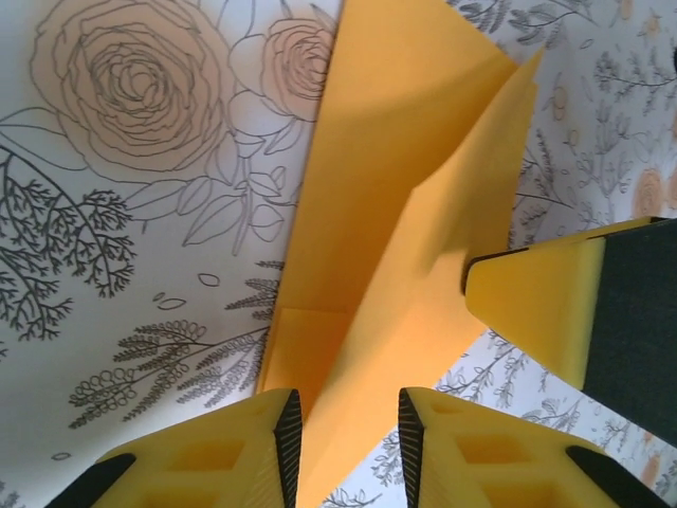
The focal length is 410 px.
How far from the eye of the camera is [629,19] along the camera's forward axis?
0.640 ft

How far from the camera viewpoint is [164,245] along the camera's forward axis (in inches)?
3.76

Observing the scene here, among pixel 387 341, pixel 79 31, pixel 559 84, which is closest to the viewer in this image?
pixel 79 31

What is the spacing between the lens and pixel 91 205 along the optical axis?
0.284ft

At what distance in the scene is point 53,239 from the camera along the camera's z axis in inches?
3.29

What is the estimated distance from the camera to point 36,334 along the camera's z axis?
3.31 inches

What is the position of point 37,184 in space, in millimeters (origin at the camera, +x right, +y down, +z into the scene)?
(-60, -14, 81)

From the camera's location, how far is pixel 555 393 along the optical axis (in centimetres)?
20.4

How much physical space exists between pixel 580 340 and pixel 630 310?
12 millimetres

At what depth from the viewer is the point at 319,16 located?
10.9cm

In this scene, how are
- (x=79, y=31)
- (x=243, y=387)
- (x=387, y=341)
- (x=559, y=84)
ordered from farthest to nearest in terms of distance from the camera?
(x=559, y=84) > (x=387, y=341) > (x=243, y=387) > (x=79, y=31)

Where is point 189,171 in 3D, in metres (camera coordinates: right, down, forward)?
(-0.036, -0.019, 0.096)

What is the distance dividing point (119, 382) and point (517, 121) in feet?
0.514

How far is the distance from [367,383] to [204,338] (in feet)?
0.184

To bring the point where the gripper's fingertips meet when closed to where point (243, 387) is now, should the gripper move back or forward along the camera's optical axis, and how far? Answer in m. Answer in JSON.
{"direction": "forward", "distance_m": 0.018}

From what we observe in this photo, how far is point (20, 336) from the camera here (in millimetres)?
83

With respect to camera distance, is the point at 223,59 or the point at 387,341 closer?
the point at 223,59

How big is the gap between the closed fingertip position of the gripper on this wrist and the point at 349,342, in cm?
3.1

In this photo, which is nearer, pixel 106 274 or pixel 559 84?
pixel 106 274

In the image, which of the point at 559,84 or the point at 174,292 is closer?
the point at 174,292

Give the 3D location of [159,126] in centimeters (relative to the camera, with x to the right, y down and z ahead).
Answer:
(-4.1, -2.9, 9.1)

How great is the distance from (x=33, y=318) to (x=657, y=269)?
13.2 cm

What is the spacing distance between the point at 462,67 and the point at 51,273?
131 millimetres

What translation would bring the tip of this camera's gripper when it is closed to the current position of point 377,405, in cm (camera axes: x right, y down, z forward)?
(1.0, 1.6, 4.3)

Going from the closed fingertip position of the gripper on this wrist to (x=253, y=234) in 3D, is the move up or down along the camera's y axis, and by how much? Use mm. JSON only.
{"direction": "up", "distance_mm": 40}

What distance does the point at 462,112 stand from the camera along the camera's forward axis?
140 millimetres

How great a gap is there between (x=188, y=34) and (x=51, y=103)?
32 millimetres
